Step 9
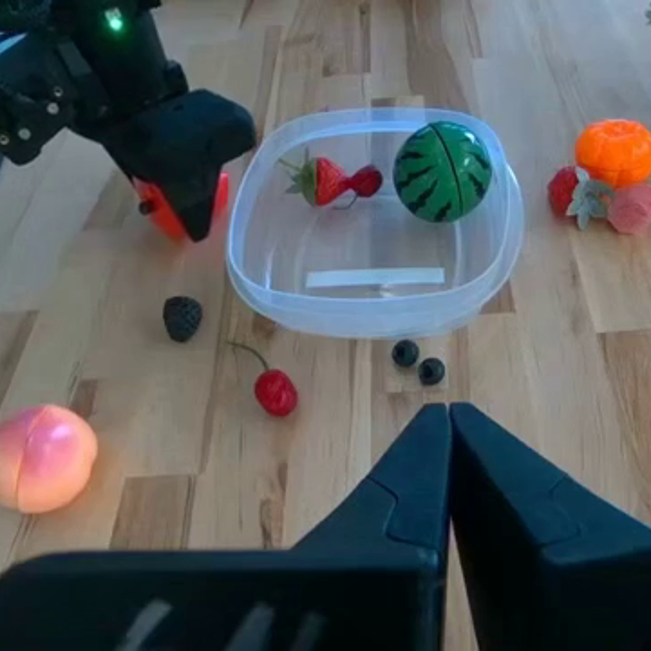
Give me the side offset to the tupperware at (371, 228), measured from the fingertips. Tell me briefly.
30 mm left to line up with the tupperware at (371, 228).
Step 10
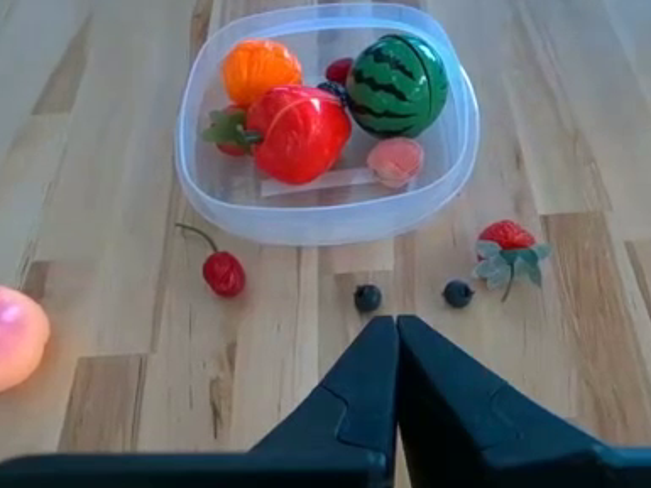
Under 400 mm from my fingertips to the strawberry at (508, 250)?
yes
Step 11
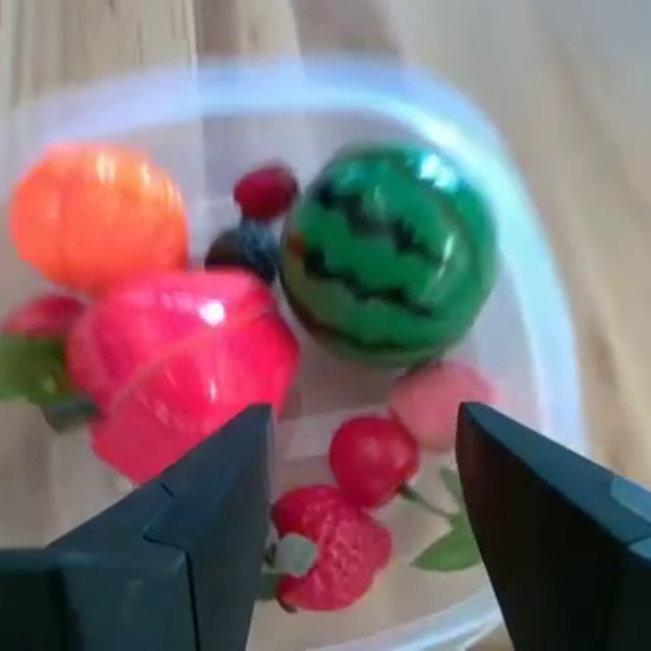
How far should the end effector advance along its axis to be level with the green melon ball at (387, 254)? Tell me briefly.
About 41 mm along the axis.
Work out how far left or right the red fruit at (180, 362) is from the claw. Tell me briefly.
42 mm left, approximately.
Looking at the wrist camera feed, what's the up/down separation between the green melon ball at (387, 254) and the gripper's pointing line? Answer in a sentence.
Jog 23 mm up.
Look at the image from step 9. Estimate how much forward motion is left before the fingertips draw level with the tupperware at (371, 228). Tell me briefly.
Roughly 312 mm.
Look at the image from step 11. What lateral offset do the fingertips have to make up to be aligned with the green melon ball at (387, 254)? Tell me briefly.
Just about 7 mm right.
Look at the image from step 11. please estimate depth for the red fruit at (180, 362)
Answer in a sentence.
It's 138 mm away.
